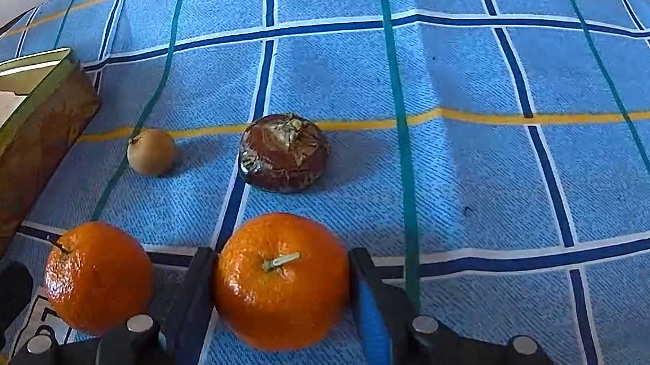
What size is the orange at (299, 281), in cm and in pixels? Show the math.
Real span ≈ 4.1 cm
Edge pixels: (212, 281), (348, 281)
Span in the image = 348 - 212 = 136 px
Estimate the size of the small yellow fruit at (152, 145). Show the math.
Real span ≈ 2.4 cm
Edge pixels: (148, 175), (155, 129)
Span in the image = sqrt((155 - 148)^2 + (175 - 129)^2) = 47 px
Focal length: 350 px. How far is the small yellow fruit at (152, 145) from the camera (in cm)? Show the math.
Depth = focal length * real span / span in the image = 350 * 2.4 / 47 = 17.9 cm
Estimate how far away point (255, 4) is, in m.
0.228
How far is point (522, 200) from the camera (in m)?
0.128
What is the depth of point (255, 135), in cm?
15.4
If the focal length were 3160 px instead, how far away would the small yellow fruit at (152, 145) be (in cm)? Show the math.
Depth = focal length * real span / span in the image = 3160 * 2.4 / 47 = 161.4 cm
